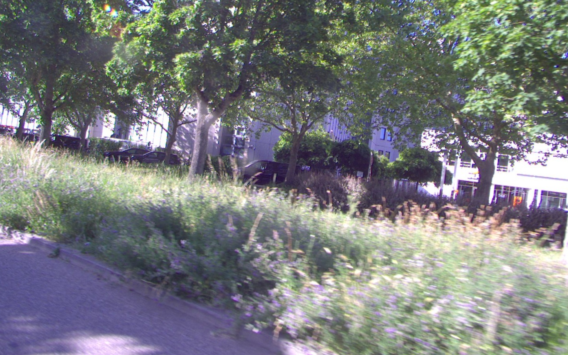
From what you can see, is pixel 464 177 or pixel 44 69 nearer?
pixel 44 69

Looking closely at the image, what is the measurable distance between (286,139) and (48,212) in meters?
32.6

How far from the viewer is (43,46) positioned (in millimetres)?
15948

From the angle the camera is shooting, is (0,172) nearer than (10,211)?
No

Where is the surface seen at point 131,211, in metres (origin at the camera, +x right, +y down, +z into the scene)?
(-2.06, 0.43, 5.30)

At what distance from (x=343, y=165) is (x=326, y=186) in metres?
16.3

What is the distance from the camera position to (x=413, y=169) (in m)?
29.8

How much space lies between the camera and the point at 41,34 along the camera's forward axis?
15770 millimetres

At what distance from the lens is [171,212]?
4568 mm

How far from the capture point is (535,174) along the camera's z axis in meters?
39.3

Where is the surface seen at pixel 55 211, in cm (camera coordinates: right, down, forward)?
(-318, 45, 548)

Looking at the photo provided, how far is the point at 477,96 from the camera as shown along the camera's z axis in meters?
10.5

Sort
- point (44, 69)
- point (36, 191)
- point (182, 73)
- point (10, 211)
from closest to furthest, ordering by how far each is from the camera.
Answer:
point (36, 191) → point (10, 211) → point (182, 73) → point (44, 69)

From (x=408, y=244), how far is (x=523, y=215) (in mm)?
12918

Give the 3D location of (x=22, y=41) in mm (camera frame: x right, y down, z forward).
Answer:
(-10692, -5389, 16046)

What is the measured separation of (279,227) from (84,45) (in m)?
16.9

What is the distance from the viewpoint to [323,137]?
122 feet

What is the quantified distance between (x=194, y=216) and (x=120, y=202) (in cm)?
122

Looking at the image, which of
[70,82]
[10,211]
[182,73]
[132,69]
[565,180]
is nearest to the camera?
[10,211]

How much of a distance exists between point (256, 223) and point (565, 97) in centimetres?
782

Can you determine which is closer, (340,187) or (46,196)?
(46,196)

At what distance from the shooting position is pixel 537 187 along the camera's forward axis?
39291mm

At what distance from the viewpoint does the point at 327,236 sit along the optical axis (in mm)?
5535
